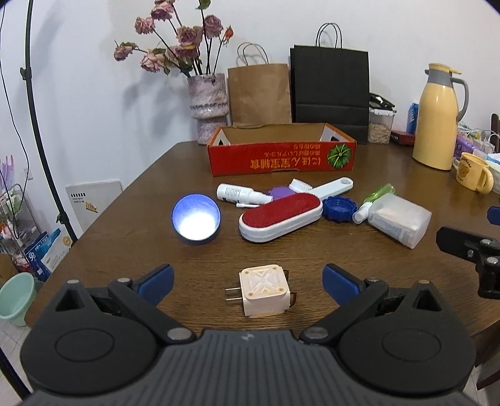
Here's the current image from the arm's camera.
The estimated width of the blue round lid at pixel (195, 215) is 6.5 centimeters.
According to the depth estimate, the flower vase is 67.7 centimeters from the camera.
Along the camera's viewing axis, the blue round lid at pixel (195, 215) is 30.4 centimeters out.
